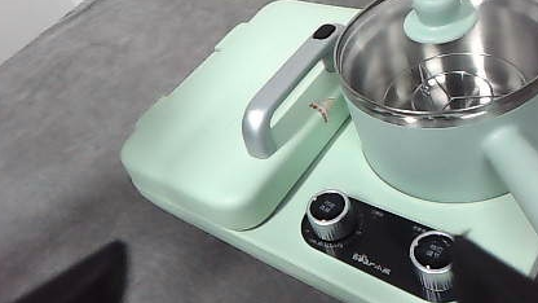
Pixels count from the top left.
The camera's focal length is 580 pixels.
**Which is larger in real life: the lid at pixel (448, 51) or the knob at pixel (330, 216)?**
The lid

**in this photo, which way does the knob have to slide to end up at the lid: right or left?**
Right

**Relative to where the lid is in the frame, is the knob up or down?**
Down

